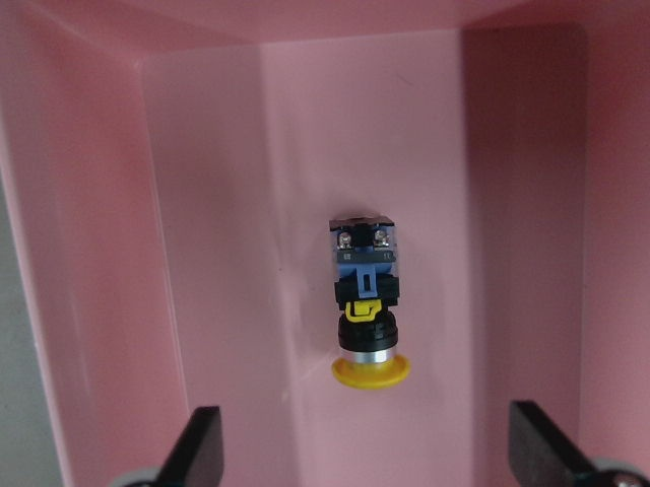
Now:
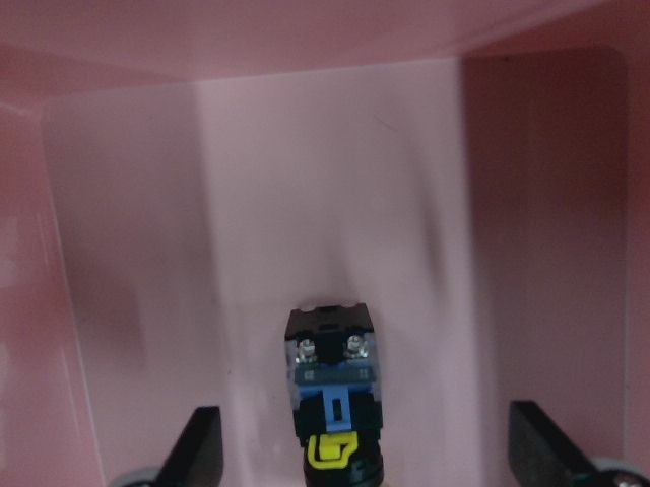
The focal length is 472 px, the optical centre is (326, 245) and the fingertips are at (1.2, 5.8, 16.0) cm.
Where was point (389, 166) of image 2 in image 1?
[406, 112]
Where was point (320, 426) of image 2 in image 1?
[354, 295]
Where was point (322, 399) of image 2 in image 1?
[356, 275]
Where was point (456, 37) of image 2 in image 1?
[458, 12]
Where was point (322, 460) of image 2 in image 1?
[356, 315]
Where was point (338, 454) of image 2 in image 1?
[368, 311]
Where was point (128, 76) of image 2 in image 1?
[211, 39]
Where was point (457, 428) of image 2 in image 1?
[453, 314]
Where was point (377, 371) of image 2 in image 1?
[396, 255]
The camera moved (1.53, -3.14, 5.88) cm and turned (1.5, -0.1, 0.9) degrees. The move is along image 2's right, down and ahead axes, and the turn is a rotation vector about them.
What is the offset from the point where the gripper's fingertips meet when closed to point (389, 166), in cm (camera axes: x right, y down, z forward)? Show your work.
Same point in image 1: (406, 112)
Lens distortion: small
Corrected for the turn = (406, 112) rotated by (-1.5, 0.1, -0.9) degrees = (404, 124)
Parallax in y = 124 - 166 = -42 px
Pixels from centre = 124 - 245 = -121 px
Depth = (focal length · move down - pixels from centre · move ahead) / parallax = (472 · (-3.14) - (-121) · 5.88) / (-42) = (-1482.08 - (-711.48)) / (-42) = -770.6 / (-42) = 18.3 cm
Right of the camera = (x - centre x) · depth / focal length = (389 - 326) · 18.3 / 472 = 2.4 cm
Down from the camera = (y - centre y) · depth / focal length = (166 - 245) · 18.3 / 472 = -3.1 cm
From the fingertips = (right, down, depth) - fingertips = (2.4, -3.1, 18.3) - (1.2, 5.8, 16.0) = (1.2, -8.9, 2.3) cm
Between the fingers? no
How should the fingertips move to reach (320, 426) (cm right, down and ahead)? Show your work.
Same point in image 1: (354, 295)
Lens distortion: small
Corrected for the turn = (354, 295) rotated by (-1.5, 0.1, -0.9) degrees = (356, 307)
Parallax in y = 307 - 426 = -119 px
Pixels from centre = 307 - 245 = 62 px
Depth = (focal length · move down - pixels from centre · move ahead) / parallax = (472 · (-3.14) - 62 · 5.88) / (-119) = (-1482.08 - 364.56) / (-119) = -1846.64 / (-119) = 15.5 cm
Right of the camera = (x - centre x) · depth / focal length = (320 - 326) · 15.5 / 472 = -0.2 cm
Down from the camera = (y - centre y) · depth / focal length = (426 - 245) · 15.5 / 472 = 5.9 cm
From the fingertips = (right, down, depth) - fingertips = (-0.2, 5.9, 15.5) - (1.2, 5.8, 16.0) = (-1.4, 0.1, -0.5) cm
Between the fingers? yes
